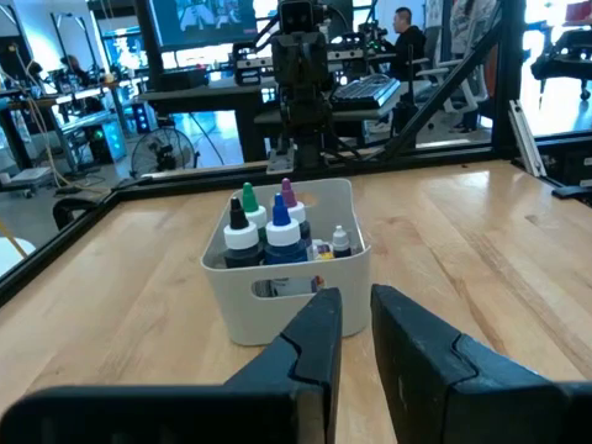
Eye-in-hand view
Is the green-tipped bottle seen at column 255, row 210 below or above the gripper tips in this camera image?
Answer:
Above
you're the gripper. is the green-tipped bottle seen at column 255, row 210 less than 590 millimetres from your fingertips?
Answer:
Yes
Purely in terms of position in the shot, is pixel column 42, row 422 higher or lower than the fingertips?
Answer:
Lower
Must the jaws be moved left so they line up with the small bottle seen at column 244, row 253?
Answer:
Yes
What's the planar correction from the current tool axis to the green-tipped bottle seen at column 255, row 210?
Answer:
Left by 63 millimetres, then down by 50 millimetres
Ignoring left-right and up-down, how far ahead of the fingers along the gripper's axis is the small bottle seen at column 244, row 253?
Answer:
About 197 millimetres
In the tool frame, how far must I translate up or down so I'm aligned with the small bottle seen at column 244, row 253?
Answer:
Down by 74 millimetres
